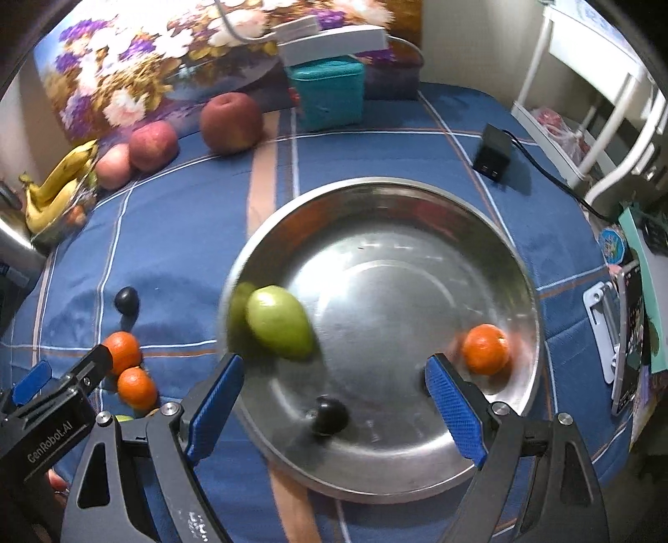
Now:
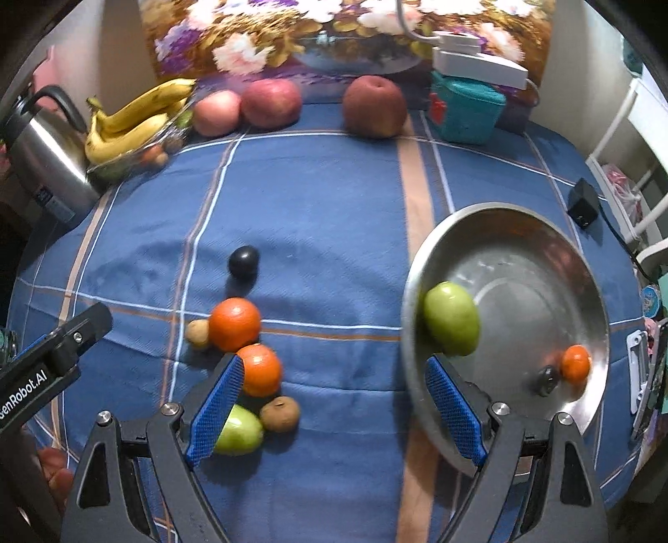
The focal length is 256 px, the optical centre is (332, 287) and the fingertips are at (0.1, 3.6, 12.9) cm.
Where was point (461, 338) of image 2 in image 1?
[281, 344]
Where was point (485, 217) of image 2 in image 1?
[324, 202]
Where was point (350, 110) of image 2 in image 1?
[205, 134]
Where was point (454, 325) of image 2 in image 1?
[266, 331]
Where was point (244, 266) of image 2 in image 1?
[125, 304]
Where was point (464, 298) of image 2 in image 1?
[281, 300]
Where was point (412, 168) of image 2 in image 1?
[263, 173]
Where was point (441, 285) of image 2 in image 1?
[259, 291]
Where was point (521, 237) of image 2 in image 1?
[386, 211]
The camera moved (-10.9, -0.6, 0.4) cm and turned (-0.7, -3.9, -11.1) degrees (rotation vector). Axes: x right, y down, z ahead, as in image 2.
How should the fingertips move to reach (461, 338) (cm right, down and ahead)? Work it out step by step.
Match in image 1: (281, 344)
Lens distortion: too large to triangulate
Depth by eye ≈ 14.8 cm
Right of the camera ≈ 8.3 cm
Down from the camera ≈ 3.3 cm
From the fingertips = (right, down, depth) - fingertips = (8.3, 3.3, 14.8) - (0.1, 3.6, 12.9) = (8.2, -0.3, 1.9) cm
Between the fingers? no
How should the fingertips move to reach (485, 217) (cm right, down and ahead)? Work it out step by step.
Match in image 1: (324, 202)
Lens distortion: too large to triangulate
Depth by eye ≈ 18.2 cm
Right of the camera ≈ 12.8 cm
Down from the camera ≈ -5.9 cm
From the fingertips = (right, down, depth) - fingertips = (12.8, -5.9, 18.2) - (0.1, 3.6, 12.9) = (12.7, -9.5, 5.3) cm
Between the fingers? no
